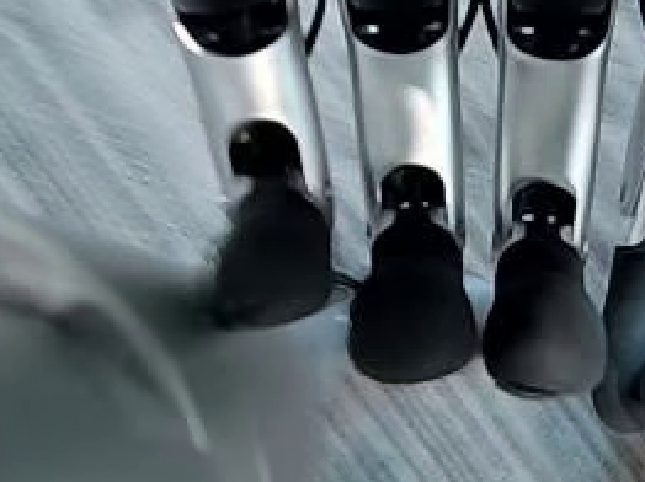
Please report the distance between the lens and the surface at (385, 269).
0.127 m
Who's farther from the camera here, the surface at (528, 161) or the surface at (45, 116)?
The surface at (45, 116)
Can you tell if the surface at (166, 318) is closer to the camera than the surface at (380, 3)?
Nope
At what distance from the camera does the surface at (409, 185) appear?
0.136 m
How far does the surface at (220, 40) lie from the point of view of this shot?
0.118 m
